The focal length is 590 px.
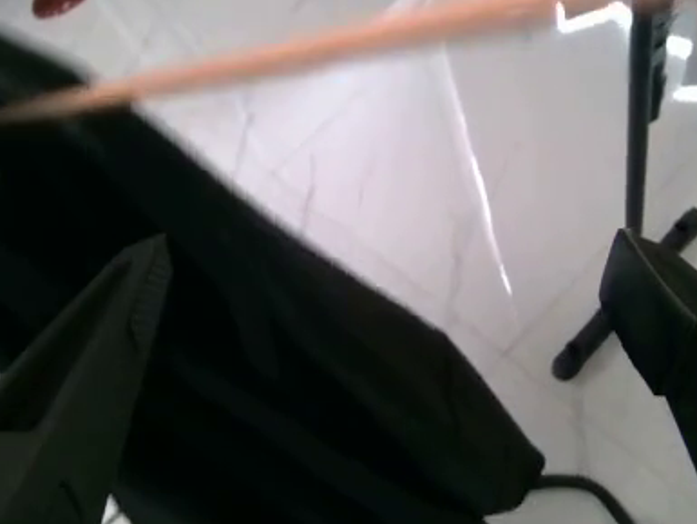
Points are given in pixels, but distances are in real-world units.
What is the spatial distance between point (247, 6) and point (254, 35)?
0.562 feet

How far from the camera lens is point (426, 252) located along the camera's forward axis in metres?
1.28

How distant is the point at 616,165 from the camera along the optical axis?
121.3 centimetres

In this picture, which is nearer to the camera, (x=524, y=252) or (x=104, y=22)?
(x=524, y=252)

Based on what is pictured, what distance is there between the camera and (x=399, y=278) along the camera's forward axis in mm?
1268

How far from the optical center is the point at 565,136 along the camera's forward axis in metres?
1.29

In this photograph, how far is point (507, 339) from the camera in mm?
1122

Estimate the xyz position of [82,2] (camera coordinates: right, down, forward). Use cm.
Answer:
(-115.0, -112.3, 250.2)

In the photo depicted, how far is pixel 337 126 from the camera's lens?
1558 mm

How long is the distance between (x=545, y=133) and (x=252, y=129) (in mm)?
808

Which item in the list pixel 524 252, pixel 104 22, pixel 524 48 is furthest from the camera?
pixel 104 22

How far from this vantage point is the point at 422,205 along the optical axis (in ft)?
4.39

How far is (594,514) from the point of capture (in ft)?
3.05

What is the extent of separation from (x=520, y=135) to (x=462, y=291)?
407 millimetres

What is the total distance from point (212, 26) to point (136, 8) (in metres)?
0.49

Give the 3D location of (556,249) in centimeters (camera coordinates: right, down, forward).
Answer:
(42.1, -2.7, 117.7)

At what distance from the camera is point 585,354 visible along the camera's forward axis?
3.411ft

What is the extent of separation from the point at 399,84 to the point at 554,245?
2.109ft

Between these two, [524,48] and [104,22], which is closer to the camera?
[524,48]

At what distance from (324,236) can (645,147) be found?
78.4 centimetres

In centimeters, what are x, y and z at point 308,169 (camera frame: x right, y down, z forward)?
(-10.1, -24.2, 152.0)

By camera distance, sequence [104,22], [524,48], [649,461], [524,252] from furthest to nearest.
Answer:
[104,22], [524,48], [524,252], [649,461]
